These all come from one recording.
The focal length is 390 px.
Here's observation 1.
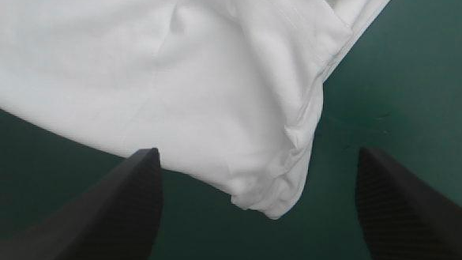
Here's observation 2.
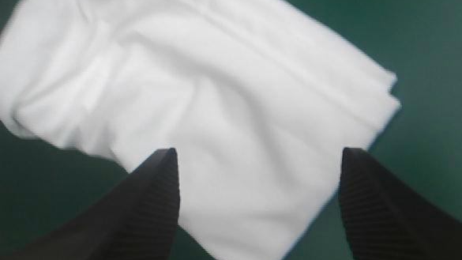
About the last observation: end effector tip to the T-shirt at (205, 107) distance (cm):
15
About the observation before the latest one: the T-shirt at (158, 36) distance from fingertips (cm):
18
